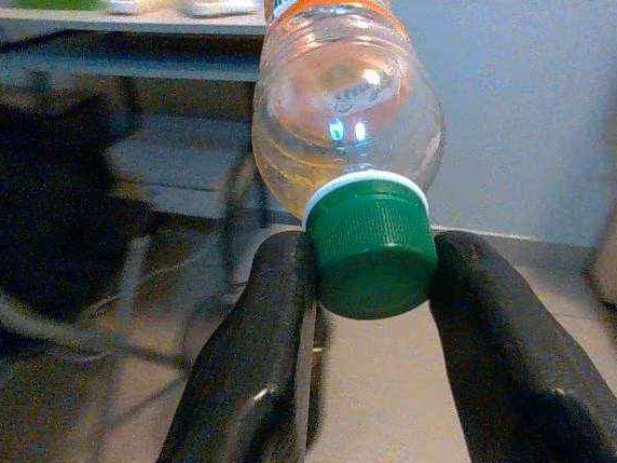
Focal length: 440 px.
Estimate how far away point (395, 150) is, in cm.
11.5
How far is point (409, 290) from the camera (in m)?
0.09
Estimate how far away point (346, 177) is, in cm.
10.0
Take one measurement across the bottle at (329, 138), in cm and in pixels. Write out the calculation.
Actual size: about 5.7 cm
Edges: (252, 138), (442, 138)
Apparent size = 442 - 252 = 190 px
